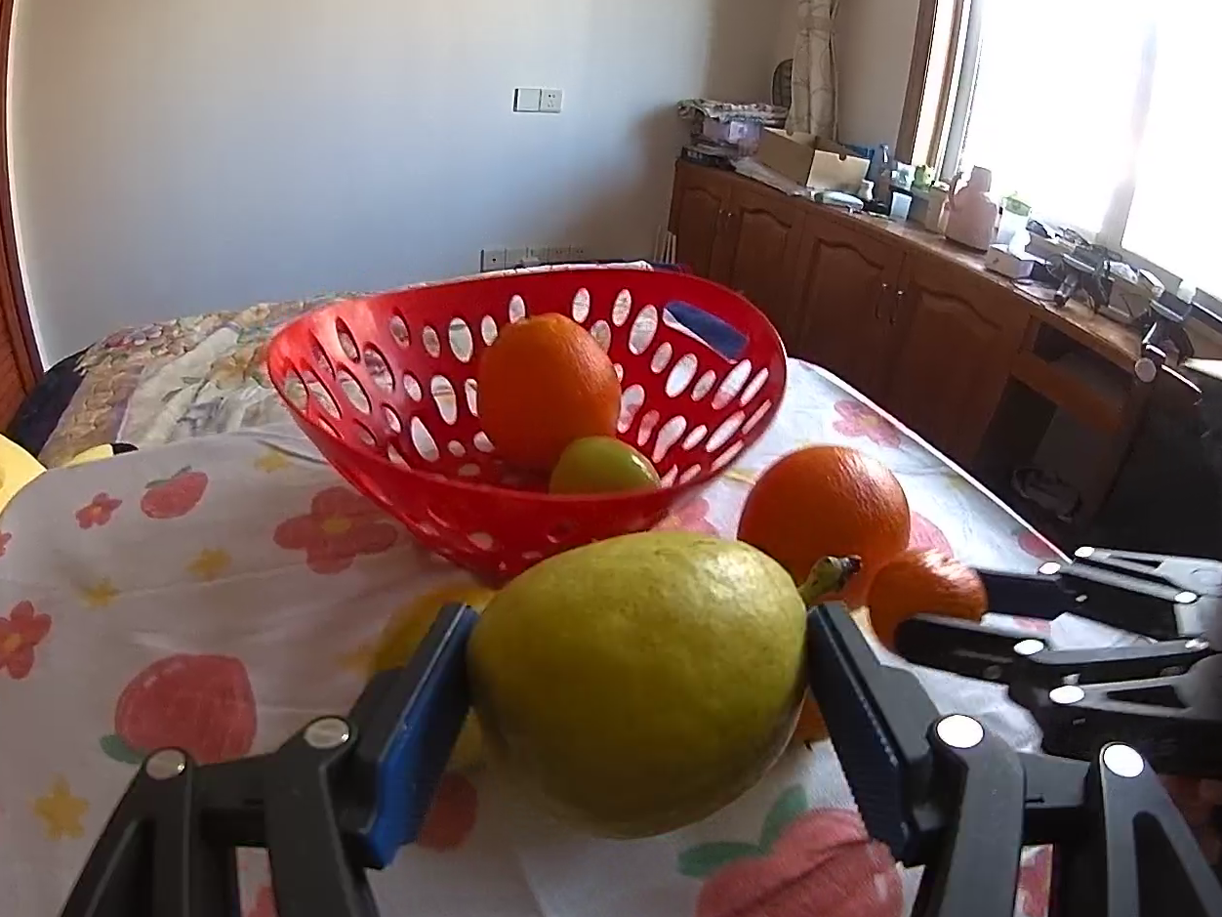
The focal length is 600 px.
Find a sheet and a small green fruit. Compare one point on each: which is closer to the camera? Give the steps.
Sheet: at (167, 571), depth ≈ 22.9 cm
Small green fruit: at (603, 466), depth ≈ 27.8 cm
Compare the depths: 22.9 < 27.8
Closer to the camera: sheet
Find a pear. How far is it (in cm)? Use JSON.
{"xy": [640, 679], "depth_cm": 8.2}
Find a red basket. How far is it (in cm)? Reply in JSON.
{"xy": [362, 386], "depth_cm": 29.4}
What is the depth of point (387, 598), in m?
0.250
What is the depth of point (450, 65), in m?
1.587
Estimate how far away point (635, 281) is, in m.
0.365
